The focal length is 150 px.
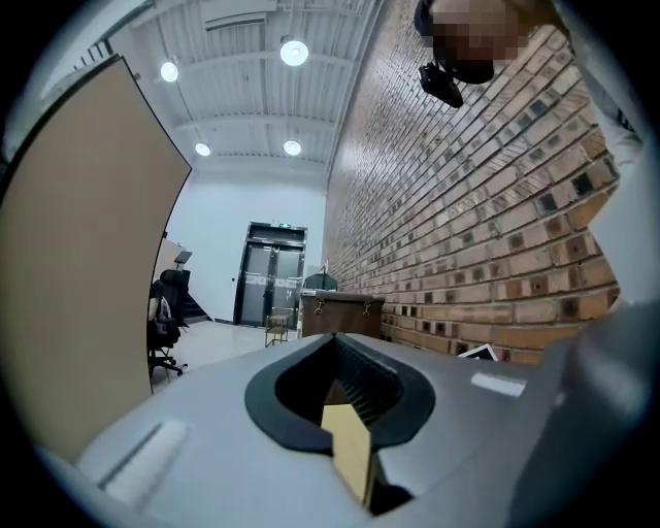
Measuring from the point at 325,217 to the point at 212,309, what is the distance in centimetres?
410.2

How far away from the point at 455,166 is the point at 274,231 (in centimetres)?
449.5

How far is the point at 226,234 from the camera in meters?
3.937

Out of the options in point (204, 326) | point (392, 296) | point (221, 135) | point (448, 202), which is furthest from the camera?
point (221, 135)

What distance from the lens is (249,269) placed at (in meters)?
4.045

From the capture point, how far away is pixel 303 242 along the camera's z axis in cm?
444.7

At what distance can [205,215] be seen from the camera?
3853 millimetres

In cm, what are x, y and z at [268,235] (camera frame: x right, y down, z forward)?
(-181.4, -76.2, 431.6)

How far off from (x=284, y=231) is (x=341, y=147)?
2.719 m

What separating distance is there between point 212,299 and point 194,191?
360.0 centimetres

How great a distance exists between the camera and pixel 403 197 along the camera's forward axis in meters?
0.811

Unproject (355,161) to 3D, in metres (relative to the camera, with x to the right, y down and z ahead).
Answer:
(0.328, -1.358, 1.875)

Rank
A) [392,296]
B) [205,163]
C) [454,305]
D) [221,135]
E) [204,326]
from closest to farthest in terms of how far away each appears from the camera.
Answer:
[454,305], [392,296], [204,326], [221,135], [205,163]

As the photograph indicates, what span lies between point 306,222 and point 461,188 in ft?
14.450

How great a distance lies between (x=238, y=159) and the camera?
4468mm

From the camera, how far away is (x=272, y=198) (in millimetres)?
4479

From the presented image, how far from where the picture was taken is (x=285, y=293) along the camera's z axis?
4.127m

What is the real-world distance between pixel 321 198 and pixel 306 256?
78.96 inches

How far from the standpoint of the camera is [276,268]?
422.1 cm

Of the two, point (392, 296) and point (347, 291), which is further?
point (347, 291)

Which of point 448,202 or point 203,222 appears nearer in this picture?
point 448,202

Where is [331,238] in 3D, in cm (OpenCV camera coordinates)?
(1.2, -47.3, 315.4)

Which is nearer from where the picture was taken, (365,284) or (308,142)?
(365,284)
